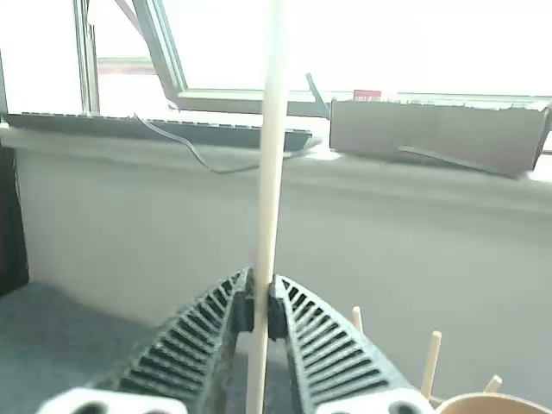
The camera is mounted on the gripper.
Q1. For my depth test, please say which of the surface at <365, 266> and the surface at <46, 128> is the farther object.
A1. The surface at <46, 128> sits farther back.

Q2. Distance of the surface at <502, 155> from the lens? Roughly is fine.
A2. I'd say 0.32m.

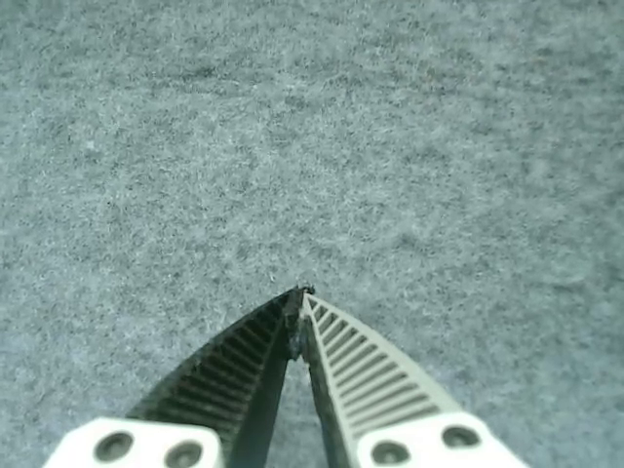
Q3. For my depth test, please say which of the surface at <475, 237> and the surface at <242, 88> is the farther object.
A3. The surface at <242, 88> sits farther back.

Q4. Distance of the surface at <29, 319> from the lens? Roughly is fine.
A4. I'd say 0.18m.

